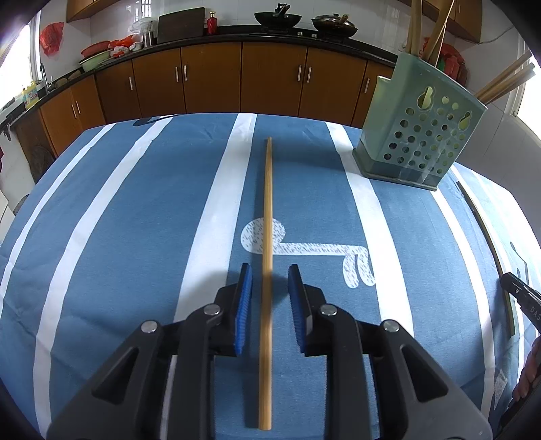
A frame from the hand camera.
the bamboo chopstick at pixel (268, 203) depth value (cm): 16.7
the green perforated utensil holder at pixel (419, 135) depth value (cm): 16.0
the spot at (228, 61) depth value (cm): 94.9
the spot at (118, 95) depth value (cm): 100.9
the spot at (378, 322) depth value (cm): 11.3
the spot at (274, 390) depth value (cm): 8.6
